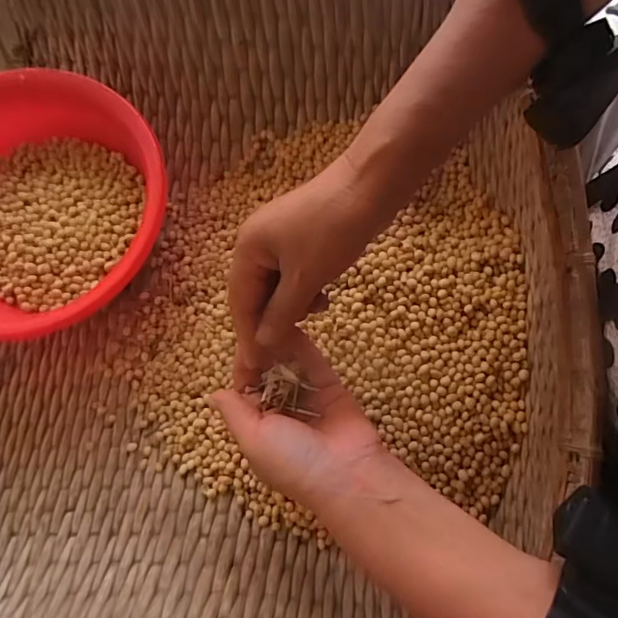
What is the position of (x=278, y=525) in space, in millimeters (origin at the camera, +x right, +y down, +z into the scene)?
(-22, 172, 398)

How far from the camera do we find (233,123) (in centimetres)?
47.7

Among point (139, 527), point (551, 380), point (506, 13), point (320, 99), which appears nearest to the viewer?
point (506, 13)

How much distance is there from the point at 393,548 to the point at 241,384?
0.505 feet

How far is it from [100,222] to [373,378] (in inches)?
10.77

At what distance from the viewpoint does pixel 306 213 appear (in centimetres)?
26.6

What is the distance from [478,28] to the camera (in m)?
0.24

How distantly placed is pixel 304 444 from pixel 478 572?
114 mm

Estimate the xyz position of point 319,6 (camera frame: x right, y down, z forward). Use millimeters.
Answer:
(11, -246, 405)

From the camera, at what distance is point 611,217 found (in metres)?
0.32

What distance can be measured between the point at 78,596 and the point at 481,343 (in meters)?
0.36

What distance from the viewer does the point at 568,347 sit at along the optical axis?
29.9cm

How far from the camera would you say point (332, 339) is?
0.40 metres

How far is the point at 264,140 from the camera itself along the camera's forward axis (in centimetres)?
47.2

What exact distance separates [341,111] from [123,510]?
0.40 metres

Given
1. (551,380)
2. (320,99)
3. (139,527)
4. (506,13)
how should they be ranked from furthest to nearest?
(320,99)
(139,527)
(551,380)
(506,13)

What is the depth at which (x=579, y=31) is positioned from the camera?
0.801 feet

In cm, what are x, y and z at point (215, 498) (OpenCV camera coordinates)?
(-7.3, 15.5, 41.4)

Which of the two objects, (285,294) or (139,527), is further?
(139,527)

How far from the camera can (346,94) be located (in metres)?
0.45

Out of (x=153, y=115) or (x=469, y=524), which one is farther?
(x=153, y=115)

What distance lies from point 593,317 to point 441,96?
167mm

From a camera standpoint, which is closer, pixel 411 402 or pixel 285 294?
pixel 285 294
